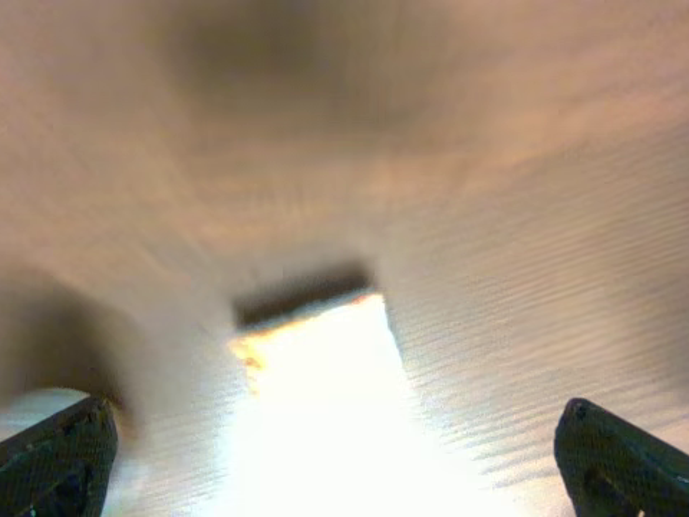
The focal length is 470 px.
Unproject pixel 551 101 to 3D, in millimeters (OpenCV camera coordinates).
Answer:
(124, -94, 281)

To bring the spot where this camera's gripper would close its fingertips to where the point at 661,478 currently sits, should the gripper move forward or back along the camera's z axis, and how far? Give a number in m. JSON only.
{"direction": "back", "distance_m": 0.028}

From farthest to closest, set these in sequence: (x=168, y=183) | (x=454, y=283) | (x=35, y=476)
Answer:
(x=454, y=283) → (x=168, y=183) → (x=35, y=476)

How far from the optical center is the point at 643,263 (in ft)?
0.952

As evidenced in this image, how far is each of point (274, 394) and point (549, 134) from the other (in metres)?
0.222

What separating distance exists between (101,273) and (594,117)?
0.990 ft

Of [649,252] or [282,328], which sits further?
[649,252]

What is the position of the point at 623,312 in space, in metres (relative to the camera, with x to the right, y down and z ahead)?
(0.171, 0.033, 0.289)

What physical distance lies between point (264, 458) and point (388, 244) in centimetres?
14.0

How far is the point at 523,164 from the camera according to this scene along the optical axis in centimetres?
27.9

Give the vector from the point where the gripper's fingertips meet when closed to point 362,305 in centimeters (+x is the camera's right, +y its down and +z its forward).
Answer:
(1.4, -0.7, 17.3)

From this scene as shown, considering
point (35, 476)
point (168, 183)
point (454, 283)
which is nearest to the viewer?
point (35, 476)

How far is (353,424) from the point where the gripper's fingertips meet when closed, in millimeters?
184

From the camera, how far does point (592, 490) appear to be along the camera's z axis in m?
0.085

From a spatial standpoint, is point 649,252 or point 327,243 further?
point 649,252

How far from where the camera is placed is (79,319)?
24.9 centimetres

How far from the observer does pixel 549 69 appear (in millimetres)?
281

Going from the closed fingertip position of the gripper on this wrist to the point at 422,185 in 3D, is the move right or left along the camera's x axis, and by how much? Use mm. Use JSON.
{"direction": "right", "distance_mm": 49}

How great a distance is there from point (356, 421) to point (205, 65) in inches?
8.58

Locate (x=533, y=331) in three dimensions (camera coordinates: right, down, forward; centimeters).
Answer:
(11.3, 4.3, 28.1)

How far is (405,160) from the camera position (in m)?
0.270

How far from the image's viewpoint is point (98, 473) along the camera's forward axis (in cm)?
9.5

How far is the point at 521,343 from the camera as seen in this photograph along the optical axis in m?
0.281

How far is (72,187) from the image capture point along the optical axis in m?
0.247

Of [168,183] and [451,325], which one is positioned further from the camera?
[451,325]

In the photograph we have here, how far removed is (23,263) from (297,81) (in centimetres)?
18.0

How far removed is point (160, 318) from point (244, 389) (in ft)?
0.202
